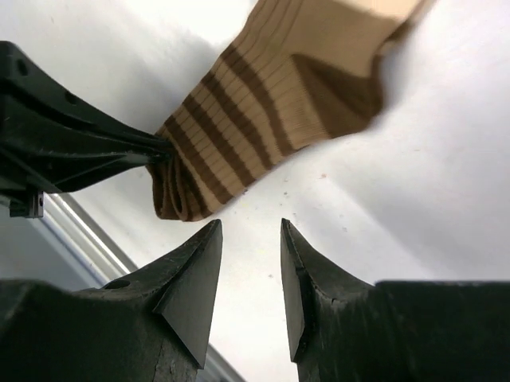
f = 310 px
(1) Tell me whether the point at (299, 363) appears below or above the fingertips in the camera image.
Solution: below
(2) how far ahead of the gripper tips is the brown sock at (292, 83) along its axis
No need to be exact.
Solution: about 0.08 m
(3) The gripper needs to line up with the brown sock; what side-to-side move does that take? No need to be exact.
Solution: 0.02 m right
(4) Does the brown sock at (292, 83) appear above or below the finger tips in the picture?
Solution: above
